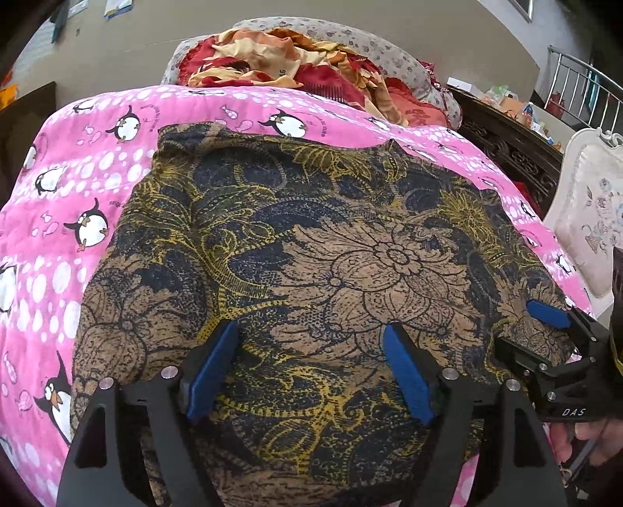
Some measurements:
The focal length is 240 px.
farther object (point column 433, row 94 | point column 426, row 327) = point column 433, row 94
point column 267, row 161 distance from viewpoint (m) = 0.187
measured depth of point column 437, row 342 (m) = 0.113
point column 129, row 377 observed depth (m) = 0.066
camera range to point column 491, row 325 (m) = 0.139
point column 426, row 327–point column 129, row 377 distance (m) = 0.146
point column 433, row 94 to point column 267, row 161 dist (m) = 1.112
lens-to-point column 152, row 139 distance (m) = 0.181
